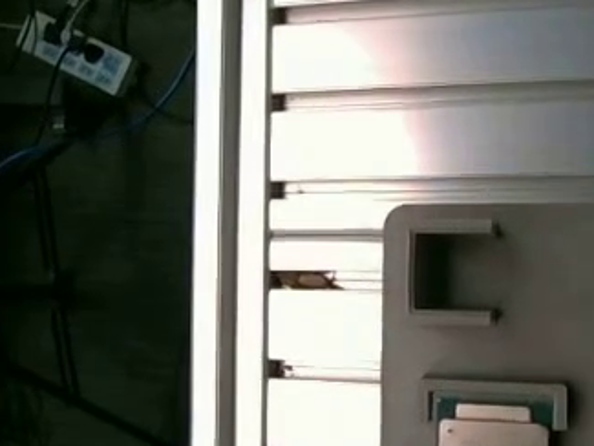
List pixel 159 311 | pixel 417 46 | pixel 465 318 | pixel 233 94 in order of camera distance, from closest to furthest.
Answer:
1. pixel 465 318
2. pixel 417 46
3. pixel 233 94
4. pixel 159 311

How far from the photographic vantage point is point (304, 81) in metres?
0.318

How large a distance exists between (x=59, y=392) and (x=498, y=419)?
1.097 meters

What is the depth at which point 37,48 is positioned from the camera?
127.2 centimetres

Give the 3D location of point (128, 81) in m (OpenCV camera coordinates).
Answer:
(-0.273, -0.232, 1.230)

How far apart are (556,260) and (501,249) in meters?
0.022

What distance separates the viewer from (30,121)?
1.284 metres

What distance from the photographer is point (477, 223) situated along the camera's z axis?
0.250m

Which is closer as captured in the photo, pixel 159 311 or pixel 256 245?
pixel 256 245

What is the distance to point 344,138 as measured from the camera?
1.022 ft

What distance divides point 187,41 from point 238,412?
0.967 metres

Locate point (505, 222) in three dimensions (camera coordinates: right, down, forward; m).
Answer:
(0.083, 0.000, 0.282)

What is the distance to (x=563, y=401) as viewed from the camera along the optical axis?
260 mm

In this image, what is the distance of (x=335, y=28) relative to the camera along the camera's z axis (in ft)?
1.036

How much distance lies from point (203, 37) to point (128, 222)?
3.007 feet

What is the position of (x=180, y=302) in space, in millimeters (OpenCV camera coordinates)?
(-184, 128, 1178)

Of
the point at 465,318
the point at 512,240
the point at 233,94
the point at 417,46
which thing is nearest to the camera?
the point at 465,318

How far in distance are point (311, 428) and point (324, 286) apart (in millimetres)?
61

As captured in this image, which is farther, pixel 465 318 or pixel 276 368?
pixel 276 368

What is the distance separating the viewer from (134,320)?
3.944 feet

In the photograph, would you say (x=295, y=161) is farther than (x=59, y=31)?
No

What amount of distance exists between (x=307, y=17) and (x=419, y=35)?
0.166 ft

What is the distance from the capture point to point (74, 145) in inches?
49.87
